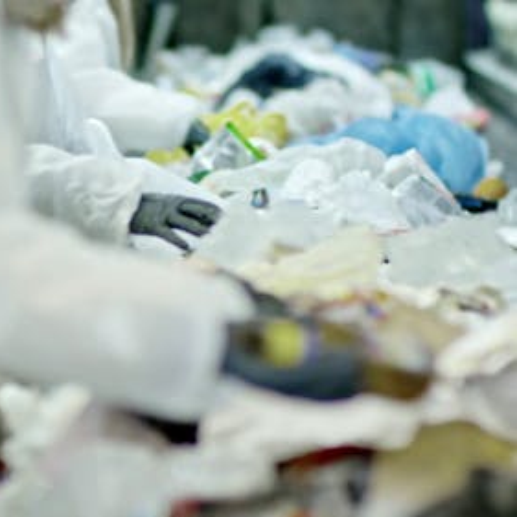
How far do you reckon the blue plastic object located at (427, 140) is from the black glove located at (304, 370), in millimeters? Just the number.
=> 1679
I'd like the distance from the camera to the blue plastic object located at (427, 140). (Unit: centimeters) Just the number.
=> 411.2
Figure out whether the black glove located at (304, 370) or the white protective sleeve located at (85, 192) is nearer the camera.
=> black glove
